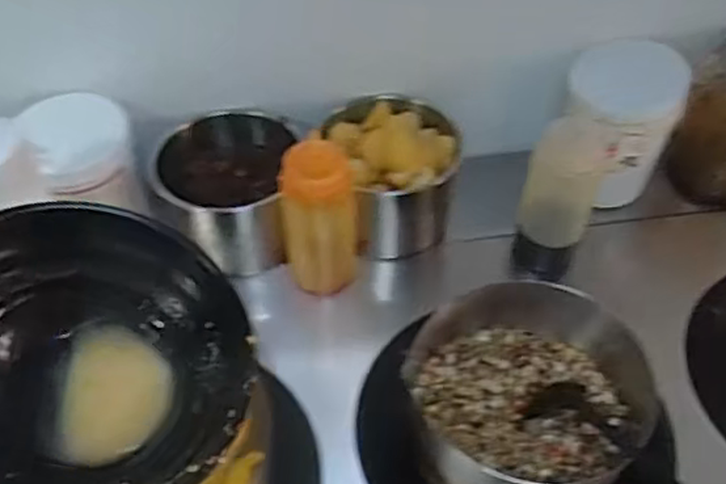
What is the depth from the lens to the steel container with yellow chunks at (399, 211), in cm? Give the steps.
Edge pixels: (390, 93), (390, 260)
Actual size parallel to the image plane ~ 18.1 cm
Apparent size = 260 - 93 = 167 px
Focal length ~ 730 px
Depth = focal length * actual size / apparent size = 730 * 18.1 / 167 = 79.1 cm
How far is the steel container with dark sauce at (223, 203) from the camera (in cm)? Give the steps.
Edge pixels: (230, 110), (230, 276)
Actual size parallel to the image plane ~ 17.3 cm
Apparent size = 276 - 110 = 166 px
Depth = focal length * actual size / apparent size = 730 * 17.3 / 166 = 76.1 cm
